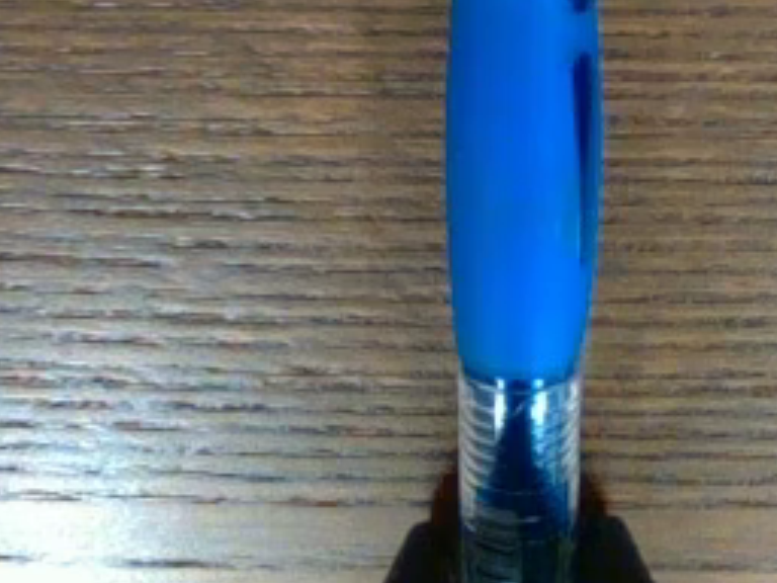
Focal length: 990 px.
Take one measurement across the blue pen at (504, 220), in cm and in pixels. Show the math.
Actual span ≈ 1.1 cm
Edge pixels: (452, 220), (597, 222)
Span in the image = √((597 − 452)² + (222 − 220)²) = 145 px
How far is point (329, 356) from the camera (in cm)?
9.1
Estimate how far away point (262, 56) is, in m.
0.08
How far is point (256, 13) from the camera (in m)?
0.08
